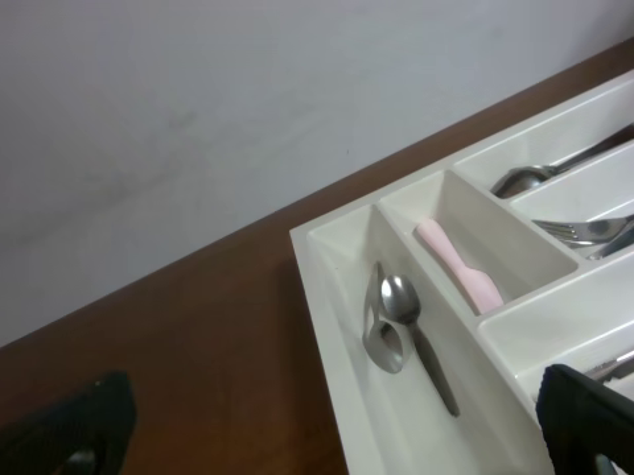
[request] Going 10 cm along the direction the fingers point: short of the tray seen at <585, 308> still?
(1) Yes
(2) No
[reply] 1
[request] my fingertips and the slim stainless-steel cutlery handle seen at <427, 355>, less than 10 cm apart?
(1) No
(2) Yes
[reply] 1
[request] Before grasping the tray, does the gripper need to go left?
(1) Yes
(2) No
[reply] 2
[request] Could you tell me how far to the left or right the metal spoon seen at <381, 338> is from the fingers?
(1) 3.2 cm to the left
(2) 3.2 cm to the right
[reply] 2
[request] Would the metal spoon seen at <381, 338> remain out ahead of the end effector after it moves 46 cm forward?
(1) Yes
(2) No
[reply] 2
